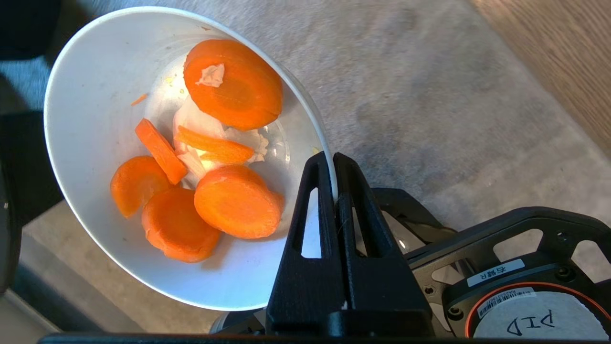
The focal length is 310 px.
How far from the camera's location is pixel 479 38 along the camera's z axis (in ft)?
2.030

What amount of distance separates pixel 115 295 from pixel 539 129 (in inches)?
57.30

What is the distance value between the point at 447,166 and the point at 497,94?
185 mm

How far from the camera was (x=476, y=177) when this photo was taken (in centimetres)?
72.4

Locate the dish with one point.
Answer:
(137, 245)

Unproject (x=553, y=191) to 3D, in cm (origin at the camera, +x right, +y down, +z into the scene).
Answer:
(56.0, 4.1, 70.0)

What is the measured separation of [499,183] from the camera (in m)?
0.718

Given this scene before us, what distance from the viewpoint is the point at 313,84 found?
28.28 inches

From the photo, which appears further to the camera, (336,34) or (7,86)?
(7,86)

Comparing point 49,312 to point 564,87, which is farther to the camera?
point 49,312

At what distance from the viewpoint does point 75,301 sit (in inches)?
48.71

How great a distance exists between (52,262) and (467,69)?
1.521 m

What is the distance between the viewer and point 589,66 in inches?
23.56

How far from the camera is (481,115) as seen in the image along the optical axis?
2.200 ft

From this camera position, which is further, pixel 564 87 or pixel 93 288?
pixel 93 288

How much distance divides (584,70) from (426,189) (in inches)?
15.17

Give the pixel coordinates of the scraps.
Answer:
(224, 144)

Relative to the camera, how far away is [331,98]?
72.5 centimetres

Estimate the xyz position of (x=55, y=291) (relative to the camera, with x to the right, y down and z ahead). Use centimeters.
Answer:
(-102.4, 47.5, 122.4)
